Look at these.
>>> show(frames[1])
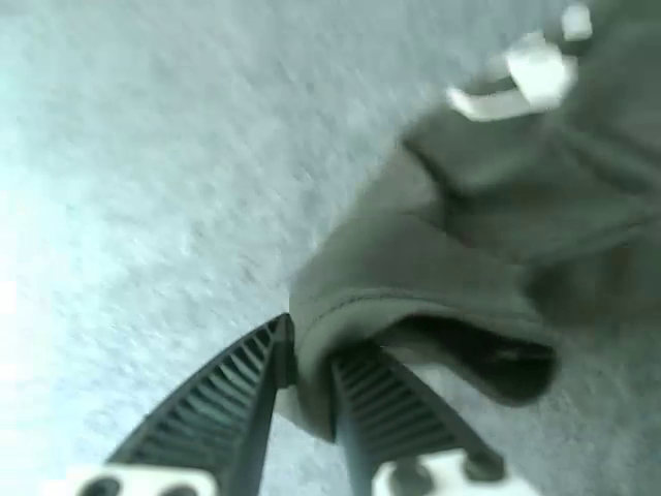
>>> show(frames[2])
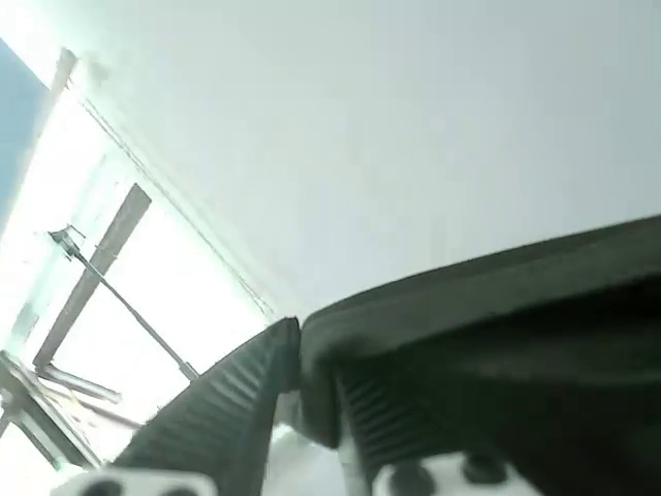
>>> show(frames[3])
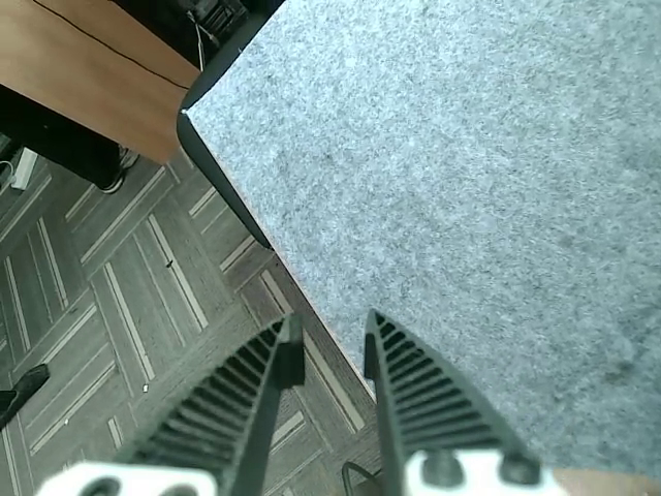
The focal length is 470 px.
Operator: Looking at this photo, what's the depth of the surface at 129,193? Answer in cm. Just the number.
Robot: 157.7
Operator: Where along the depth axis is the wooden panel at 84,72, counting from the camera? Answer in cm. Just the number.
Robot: 120.3
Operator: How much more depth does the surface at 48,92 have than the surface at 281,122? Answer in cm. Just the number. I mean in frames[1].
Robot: 5.7
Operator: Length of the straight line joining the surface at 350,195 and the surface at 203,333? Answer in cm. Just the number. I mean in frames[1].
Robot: 11.7
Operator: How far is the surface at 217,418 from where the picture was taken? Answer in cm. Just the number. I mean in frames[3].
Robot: 8.9
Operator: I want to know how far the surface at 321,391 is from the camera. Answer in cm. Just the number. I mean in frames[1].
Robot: 12.0
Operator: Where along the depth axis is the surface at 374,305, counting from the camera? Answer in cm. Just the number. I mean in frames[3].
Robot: 31.6
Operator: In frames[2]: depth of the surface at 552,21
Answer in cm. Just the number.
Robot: 39.2
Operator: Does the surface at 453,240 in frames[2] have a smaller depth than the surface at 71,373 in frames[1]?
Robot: no
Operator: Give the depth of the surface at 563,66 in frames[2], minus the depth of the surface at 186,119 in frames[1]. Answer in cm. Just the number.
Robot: 11.0
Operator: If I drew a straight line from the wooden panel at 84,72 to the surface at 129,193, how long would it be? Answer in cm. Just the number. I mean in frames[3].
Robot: 46.1
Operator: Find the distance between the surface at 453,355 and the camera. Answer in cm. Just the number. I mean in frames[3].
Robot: 28.3
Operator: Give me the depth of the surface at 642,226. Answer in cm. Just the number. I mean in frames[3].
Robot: 25.0
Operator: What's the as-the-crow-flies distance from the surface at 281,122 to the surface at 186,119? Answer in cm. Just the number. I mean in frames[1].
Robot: 6.5
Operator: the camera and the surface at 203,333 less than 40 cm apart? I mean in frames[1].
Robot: yes
